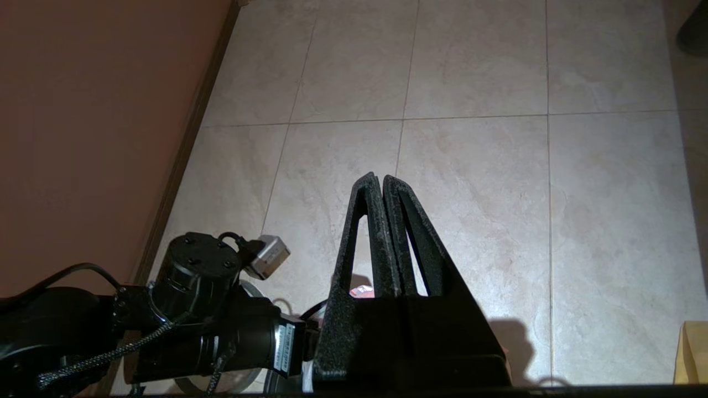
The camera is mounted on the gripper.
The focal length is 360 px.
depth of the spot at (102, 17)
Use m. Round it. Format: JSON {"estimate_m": 0.74}
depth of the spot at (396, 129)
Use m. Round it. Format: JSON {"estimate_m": 0.77}
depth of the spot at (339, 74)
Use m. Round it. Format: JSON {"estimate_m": 0.87}
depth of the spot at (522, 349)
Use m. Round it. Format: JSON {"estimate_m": 0.59}
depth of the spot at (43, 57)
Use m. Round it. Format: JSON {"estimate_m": 0.65}
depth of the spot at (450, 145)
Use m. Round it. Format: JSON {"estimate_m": 0.73}
